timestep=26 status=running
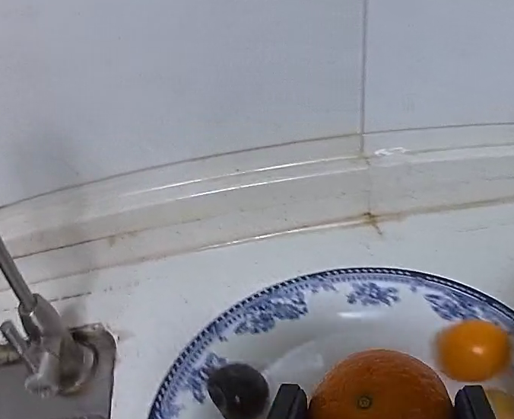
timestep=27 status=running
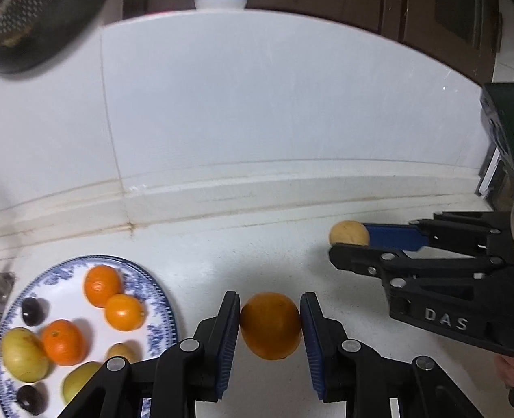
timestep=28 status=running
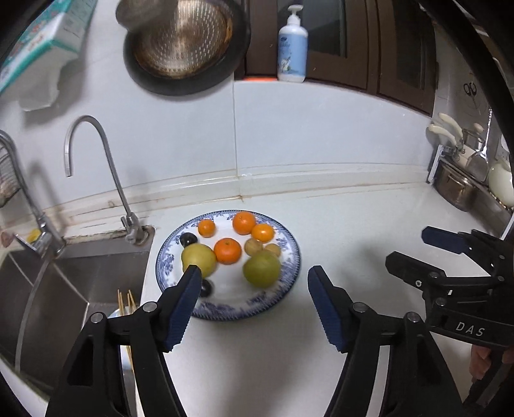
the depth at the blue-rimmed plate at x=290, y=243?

11.9 inches

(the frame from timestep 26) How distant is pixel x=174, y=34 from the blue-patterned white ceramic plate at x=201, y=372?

7.4 inches

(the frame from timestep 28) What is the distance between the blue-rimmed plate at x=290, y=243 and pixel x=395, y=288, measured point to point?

7.4 inches

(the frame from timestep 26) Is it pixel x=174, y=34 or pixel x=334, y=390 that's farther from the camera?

Pixel x=174, y=34

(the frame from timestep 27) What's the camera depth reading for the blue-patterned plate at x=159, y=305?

7.4 inches

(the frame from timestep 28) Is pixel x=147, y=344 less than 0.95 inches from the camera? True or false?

False

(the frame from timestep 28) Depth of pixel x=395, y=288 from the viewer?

9.2 inches

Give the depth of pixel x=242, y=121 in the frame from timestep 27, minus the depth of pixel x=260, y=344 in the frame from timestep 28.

3.2 inches

